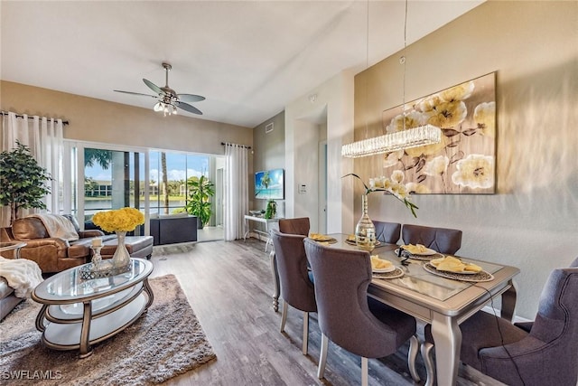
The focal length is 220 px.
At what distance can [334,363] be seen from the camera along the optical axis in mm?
1635

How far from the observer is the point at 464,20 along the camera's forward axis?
234 centimetres

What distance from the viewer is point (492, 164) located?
2.13 metres

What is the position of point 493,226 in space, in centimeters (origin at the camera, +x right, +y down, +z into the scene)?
(199, 33, 216)

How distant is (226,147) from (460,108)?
4.87 meters

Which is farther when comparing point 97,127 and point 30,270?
point 97,127

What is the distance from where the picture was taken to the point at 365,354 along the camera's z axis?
1.25 m

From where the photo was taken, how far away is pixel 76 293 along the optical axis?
1.66 metres

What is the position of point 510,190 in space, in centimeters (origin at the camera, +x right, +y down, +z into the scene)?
(205, -3, 206)

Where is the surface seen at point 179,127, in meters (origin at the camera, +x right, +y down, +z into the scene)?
(-2.61, -1.57, 5.28)

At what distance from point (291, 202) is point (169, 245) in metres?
3.14

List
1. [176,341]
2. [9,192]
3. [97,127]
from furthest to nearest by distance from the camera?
[97,127] > [9,192] > [176,341]

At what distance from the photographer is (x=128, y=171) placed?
4789mm

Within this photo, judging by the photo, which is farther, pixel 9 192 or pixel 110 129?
pixel 110 129

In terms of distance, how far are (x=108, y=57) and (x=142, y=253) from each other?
2910 mm

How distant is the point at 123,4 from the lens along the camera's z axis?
2.18 m

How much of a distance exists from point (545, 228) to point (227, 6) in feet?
11.6

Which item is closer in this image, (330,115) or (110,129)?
(330,115)

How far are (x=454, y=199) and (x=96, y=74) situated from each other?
5298 millimetres

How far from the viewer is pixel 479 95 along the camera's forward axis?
2.22 m

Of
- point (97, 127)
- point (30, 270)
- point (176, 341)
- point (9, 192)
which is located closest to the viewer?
point (176, 341)

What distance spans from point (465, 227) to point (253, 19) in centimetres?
316

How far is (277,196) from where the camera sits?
5.02m
